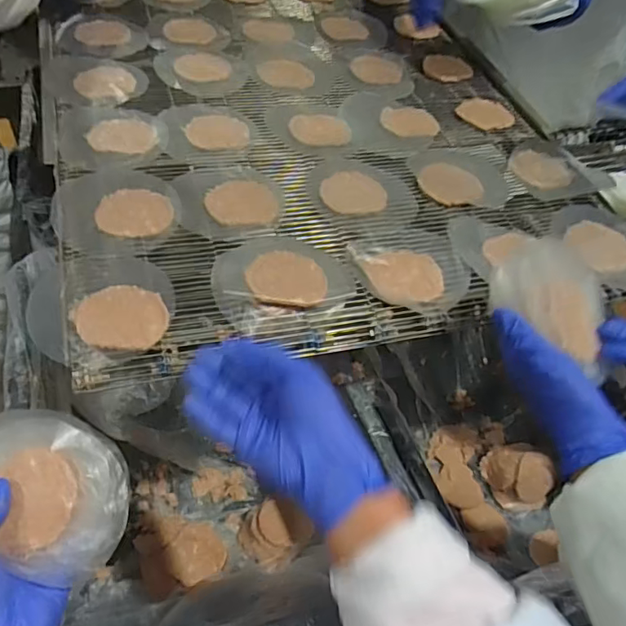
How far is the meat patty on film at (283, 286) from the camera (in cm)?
49.3
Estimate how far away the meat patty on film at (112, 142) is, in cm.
60.2
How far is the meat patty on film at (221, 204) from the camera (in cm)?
55.8
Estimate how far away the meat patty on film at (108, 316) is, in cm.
46.3
